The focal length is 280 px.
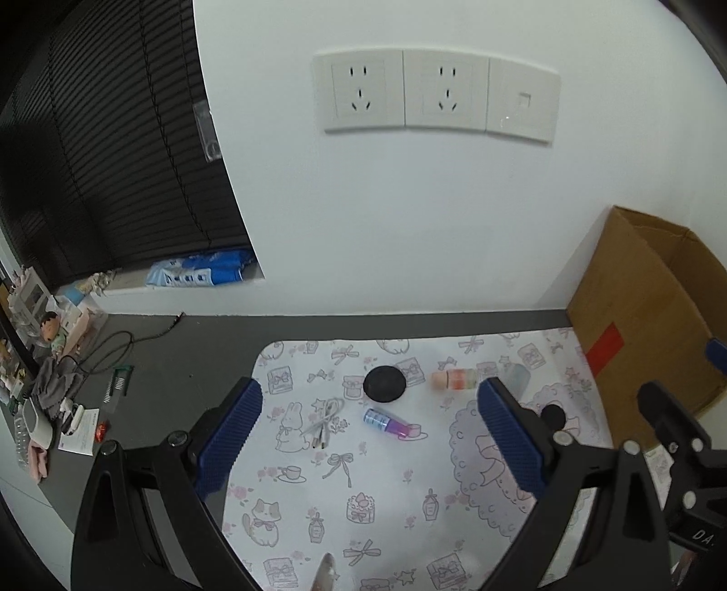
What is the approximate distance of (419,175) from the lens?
278 millimetres

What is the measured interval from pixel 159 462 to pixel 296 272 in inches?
13.75

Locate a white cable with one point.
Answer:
[324,423]

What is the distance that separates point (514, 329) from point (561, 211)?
0.653 feet

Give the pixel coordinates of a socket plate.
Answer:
[436, 96]

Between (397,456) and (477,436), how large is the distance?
3.99 inches

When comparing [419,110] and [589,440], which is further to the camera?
[589,440]

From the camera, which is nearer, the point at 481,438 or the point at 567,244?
the point at 481,438

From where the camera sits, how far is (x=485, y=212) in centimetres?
30.5

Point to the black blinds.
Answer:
[100, 137]

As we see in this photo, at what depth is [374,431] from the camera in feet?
1.031

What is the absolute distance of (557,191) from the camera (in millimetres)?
269

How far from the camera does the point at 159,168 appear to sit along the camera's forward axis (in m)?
0.294

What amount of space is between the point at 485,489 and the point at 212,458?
307 mm

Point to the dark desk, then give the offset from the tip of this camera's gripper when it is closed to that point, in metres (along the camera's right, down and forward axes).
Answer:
(150, 364), offset (-0.413, 0.085, 0.264)

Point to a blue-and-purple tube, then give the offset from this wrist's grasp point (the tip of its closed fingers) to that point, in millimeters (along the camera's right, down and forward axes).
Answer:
[392,422], offset (26, 108, 175)

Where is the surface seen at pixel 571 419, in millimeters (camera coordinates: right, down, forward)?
(276, 164, 284)

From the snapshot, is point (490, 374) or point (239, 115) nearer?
point (239, 115)

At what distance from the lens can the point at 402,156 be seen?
26.3cm

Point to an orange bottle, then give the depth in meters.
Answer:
(455, 378), 0.330 meters

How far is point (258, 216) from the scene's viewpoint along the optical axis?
0.319m

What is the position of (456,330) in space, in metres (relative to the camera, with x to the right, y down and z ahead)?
(0.131, 0.046, 0.411)

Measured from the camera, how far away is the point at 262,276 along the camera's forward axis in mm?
399
